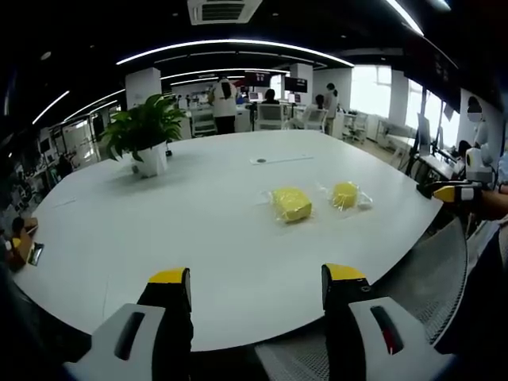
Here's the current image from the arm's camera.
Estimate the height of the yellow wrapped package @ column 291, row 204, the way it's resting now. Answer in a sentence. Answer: Its top is 1.6 in up.
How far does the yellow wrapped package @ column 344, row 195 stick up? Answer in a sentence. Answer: It's 1.6 in tall.
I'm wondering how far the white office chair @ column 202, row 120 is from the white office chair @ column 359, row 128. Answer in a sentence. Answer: It comes to 163.1 in.
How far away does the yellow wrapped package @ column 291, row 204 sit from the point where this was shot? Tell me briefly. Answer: 15.1 in from the camera.
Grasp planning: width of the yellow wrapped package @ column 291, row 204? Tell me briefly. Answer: Something like 3.3 in.
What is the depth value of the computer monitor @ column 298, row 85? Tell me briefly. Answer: 128.5 in, roughly.
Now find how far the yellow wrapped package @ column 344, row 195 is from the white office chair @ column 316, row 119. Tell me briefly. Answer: Somewhere around 120.4 in.
